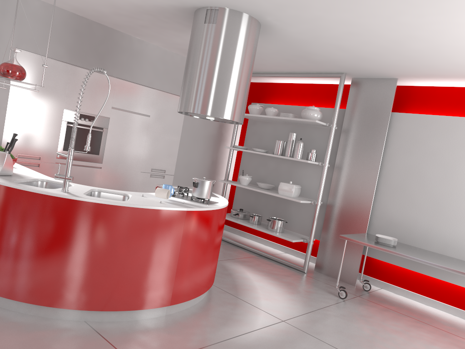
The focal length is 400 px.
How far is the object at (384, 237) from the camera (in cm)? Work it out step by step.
Opposite edges: (375, 237), (397, 239)
Real size ≈ 24.1 cm
Size in pixels = √((397 − 375)² + (239 − 237)²) = 22 px
Depth = focal length × real size / size in pixels = 400 × 24.1 / 22 = 438.2 cm
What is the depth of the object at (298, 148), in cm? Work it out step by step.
Opposite edges: (300, 138), (296, 158)
Real size ≈ 27.7 cm
Size in pixels = √((300 − 296)² + (158 − 138)²) = 20 px
Depth = focal length × real size / size in pixels = 400 × 27.7 / 20 = 554.0 cm
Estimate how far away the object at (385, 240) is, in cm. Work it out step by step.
Opposite edges: (375, 240), (397, 241)
Real size ≈ 23.8 cm
Size in pixels = √((397 − 375)² + (241 − 240)²) = 22 px
Depth = focal length × real size / size in pixels = 400 × 23.8 / 22 = 432.7 cm
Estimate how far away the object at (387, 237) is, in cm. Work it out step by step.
Opposite edges: (375, 237), (397, 239)
Real size ≈ 23.9 cm
Size in pixels = √((397 − 375)² + (239 − 237)²) = 22 px
Depth = focal length × real size / size in pixels = 400 × 23.9 / 22 = 434.5 cm
